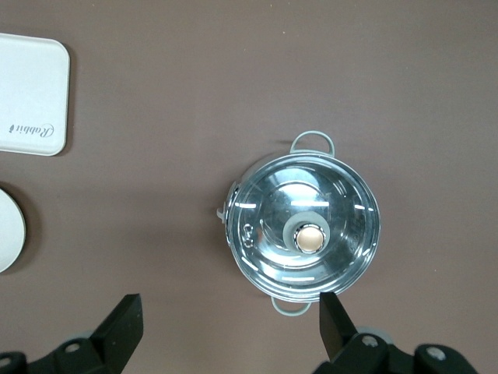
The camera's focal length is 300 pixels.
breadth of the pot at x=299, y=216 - 9.6 inches
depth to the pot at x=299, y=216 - 18.0 inches
